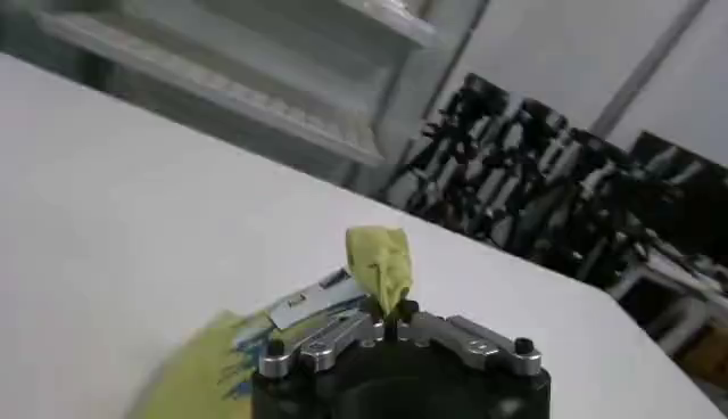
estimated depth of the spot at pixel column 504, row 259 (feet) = 2.4
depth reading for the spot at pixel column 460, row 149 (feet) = 4.0
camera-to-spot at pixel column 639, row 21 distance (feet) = 5.2
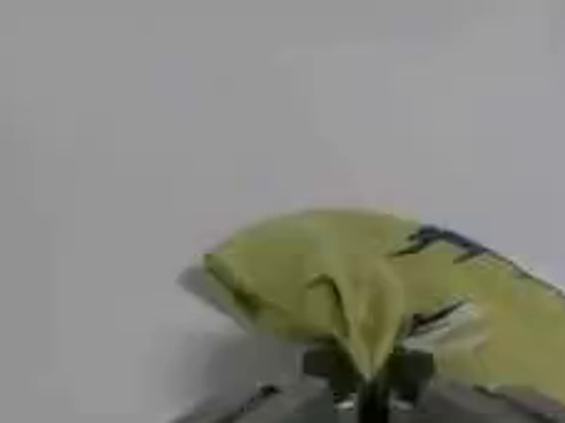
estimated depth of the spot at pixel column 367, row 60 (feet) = 1.3
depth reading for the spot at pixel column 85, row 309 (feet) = 0.7
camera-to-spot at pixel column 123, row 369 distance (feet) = 0.7
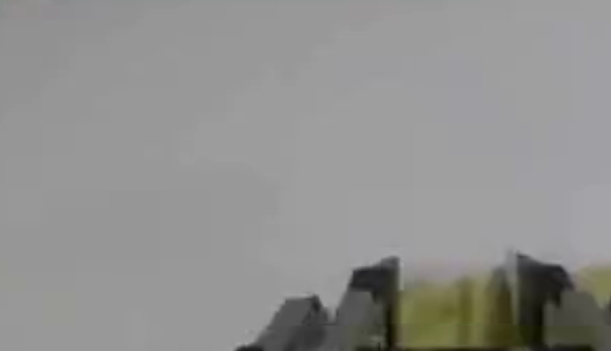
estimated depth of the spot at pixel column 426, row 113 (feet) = 1.0
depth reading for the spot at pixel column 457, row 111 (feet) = 1.0
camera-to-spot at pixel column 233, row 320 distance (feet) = 0.8
